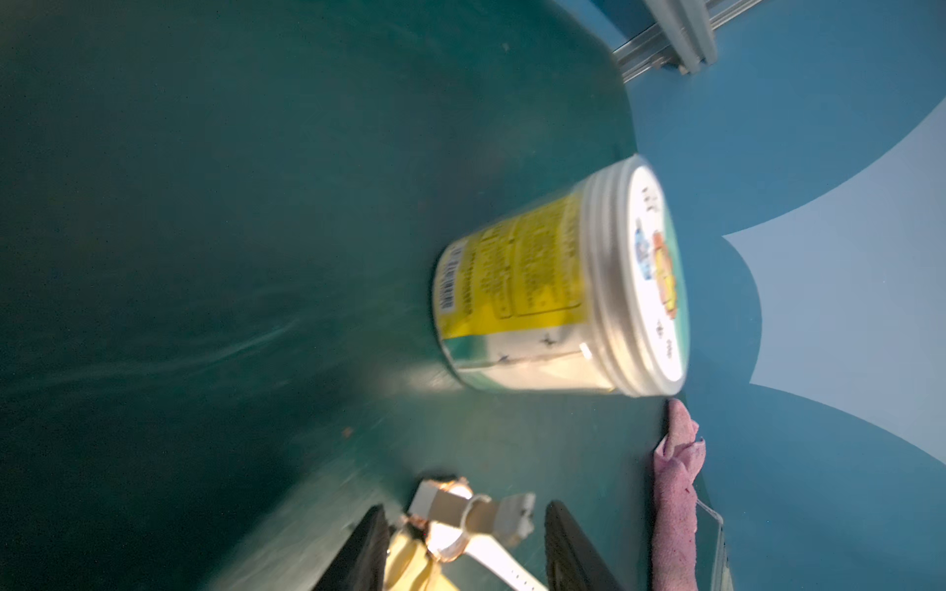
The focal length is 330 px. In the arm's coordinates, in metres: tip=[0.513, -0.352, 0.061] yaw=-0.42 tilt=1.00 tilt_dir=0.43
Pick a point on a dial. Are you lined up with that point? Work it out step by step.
Dial: pixel (446, 545)
Where the gripper would land, going straight down: (380, 482)
Error right in the image ≈ 0.030 m
Error up in the image ≈ -0.026 m
Image right, in the arm's axes = (cos(yaw), sin(yaw)) = (cos(-0.42), sin(-0.42)) = (0.913, -0.408)
Image up, in the arm's axes = (-sin(yaw), cos(yaw)) = (0.408, 0.913)
Move = error right * image right + error up * image up = 0.030 * (0.913, -0.408) + (-0.026) * (0.408, 0.913) = (0.017, -0.036) m
New position = tip + move = (0.513, -0.352) + (0.017, -0.036) = (0.530, -0.388) m
Length of the move = sqrt(0.017^2 + (-0.036)^2) = 0.040 m
Lined up (within 0.02 m)? 0.040 >= 0.02, so no
